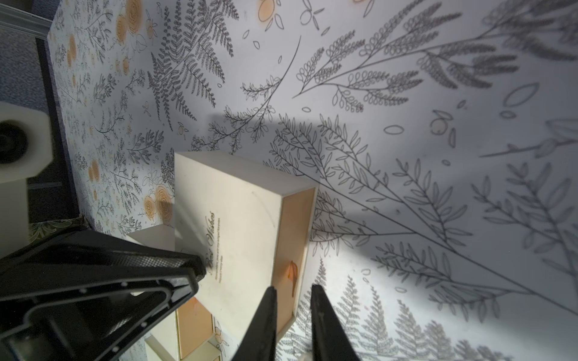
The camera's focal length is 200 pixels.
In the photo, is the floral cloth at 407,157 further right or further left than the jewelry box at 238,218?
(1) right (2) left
(1)
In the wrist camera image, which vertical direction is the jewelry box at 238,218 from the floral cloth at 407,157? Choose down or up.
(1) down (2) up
(1)
